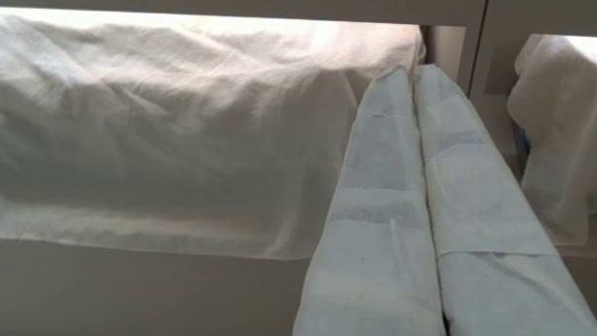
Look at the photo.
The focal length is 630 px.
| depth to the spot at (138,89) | 89.6 centimeters. |
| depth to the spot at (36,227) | 96.6 centimeters. |
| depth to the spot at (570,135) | 85.5 centimeters. |
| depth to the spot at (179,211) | 95.2 centimeters. |
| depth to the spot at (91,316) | 115.2 centimeters. |
